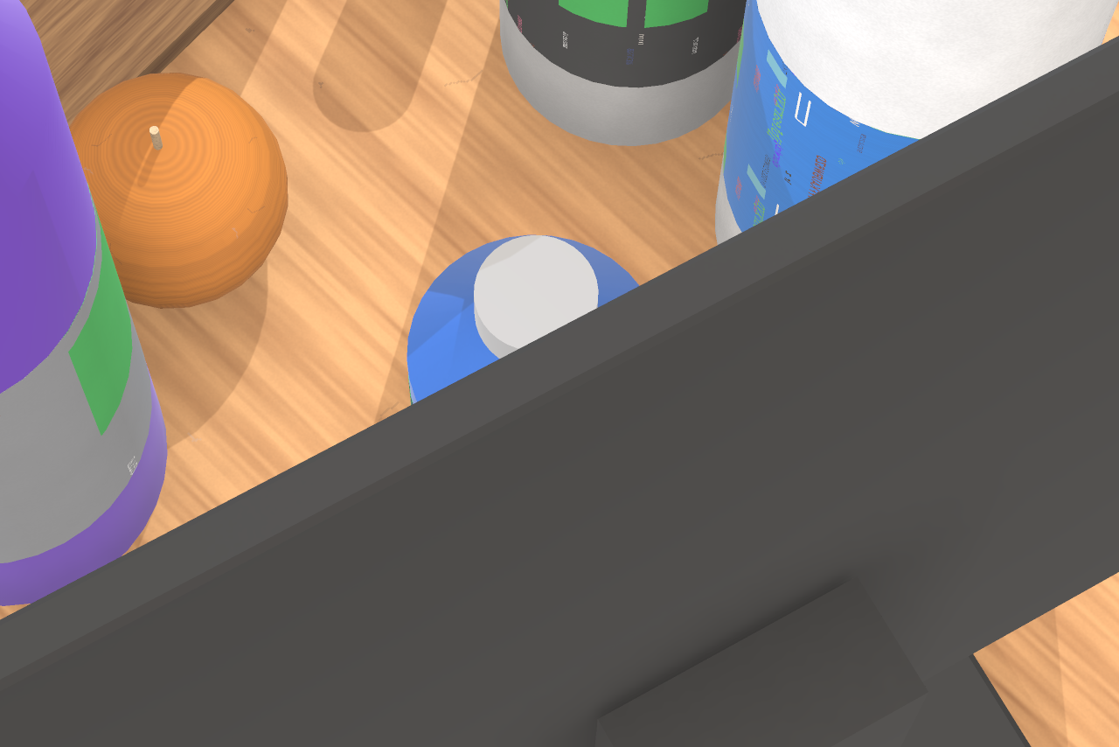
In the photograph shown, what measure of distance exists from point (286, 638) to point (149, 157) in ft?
1.430

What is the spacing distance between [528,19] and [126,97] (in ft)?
0.372

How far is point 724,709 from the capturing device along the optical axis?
1.821 ft

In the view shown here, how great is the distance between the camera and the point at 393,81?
90.6 cm

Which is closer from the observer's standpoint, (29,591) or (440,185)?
(29,591)

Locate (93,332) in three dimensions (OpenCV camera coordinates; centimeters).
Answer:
(-11.1, -1.0, 73.2)

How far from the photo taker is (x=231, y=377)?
0.873 meters

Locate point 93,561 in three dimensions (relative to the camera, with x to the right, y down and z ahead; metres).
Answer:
(-0.128, 0.052, 0.841)

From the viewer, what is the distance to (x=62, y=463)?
766 millimetres

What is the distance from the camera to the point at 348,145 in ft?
2.949

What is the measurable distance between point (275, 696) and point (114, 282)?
333mm

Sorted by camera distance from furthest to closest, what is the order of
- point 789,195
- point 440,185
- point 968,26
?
point 440,185 > point 789,195 > point 968,26

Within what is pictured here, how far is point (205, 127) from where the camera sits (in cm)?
83.6

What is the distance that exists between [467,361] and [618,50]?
5.00 inches

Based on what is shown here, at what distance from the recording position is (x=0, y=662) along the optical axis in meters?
0.367

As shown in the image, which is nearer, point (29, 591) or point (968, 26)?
point (968, 26)

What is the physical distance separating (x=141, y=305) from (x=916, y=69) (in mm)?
276

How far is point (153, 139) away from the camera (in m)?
0.825

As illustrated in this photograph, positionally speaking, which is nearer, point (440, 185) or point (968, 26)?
point (968, 26)

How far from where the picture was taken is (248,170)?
83.9 centimetres

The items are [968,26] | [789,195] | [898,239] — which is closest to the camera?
[898,239]

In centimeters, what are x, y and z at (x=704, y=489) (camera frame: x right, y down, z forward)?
(2.2, 1.7, 45.7)

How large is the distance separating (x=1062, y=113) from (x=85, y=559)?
1.605 ft
